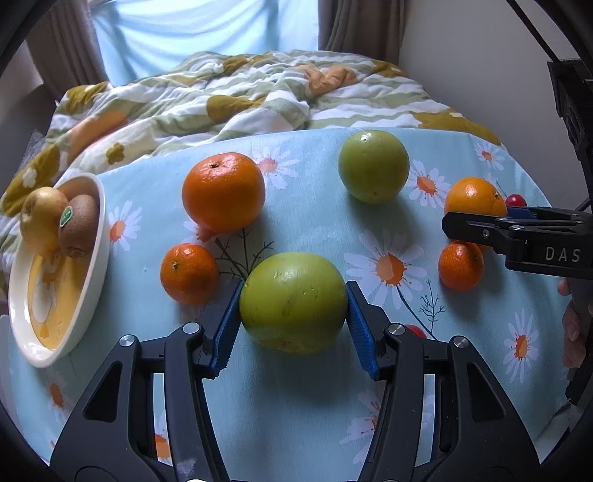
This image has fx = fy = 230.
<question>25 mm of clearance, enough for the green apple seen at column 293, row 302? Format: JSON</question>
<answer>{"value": false}</answer>
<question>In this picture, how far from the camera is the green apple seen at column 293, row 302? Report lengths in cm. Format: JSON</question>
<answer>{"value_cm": 9}</answer>
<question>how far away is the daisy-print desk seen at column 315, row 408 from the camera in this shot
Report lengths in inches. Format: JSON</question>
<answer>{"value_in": 4}</answer>
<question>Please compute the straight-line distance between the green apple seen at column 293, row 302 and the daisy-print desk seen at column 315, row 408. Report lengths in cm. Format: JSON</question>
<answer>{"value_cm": 8}</answer>
